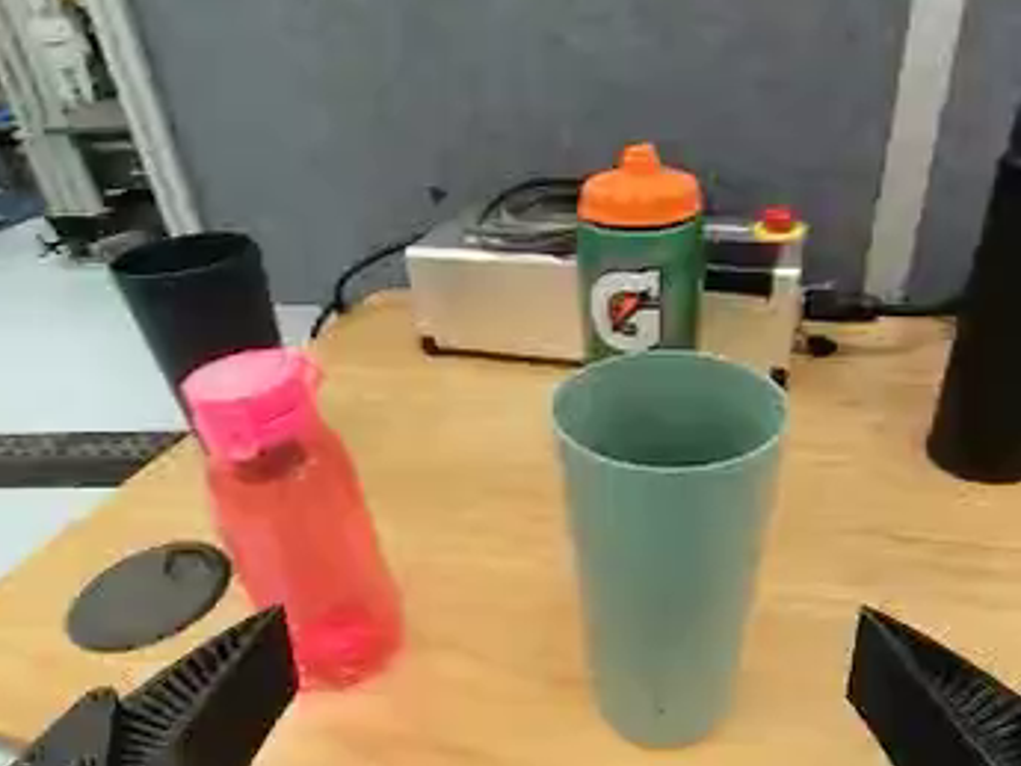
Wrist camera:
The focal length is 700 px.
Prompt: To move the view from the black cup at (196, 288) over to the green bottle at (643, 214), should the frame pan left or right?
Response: Right

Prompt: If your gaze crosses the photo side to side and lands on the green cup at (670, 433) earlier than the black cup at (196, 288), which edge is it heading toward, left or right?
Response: Left

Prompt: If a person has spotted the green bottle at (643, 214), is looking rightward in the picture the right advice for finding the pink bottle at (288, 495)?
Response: No

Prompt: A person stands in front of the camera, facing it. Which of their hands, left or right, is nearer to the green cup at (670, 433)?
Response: Left

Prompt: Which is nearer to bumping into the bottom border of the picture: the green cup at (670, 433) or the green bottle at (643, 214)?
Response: The green cup

